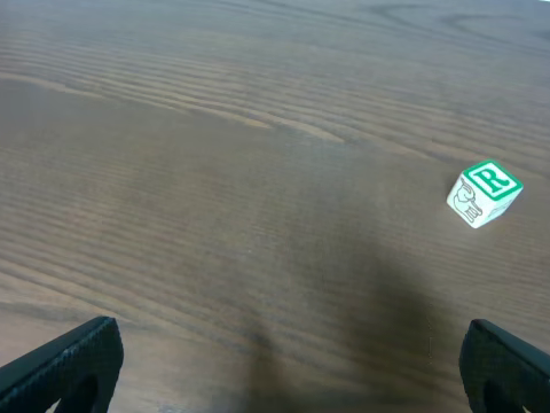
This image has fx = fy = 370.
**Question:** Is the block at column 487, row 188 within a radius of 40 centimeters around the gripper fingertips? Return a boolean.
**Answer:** true

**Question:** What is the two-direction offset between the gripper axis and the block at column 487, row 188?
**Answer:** right: 12.9 centimeters and down: 2.2 centimeters

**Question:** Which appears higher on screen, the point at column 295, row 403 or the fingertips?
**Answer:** the fingertips

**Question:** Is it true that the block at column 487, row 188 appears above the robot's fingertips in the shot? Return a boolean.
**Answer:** true

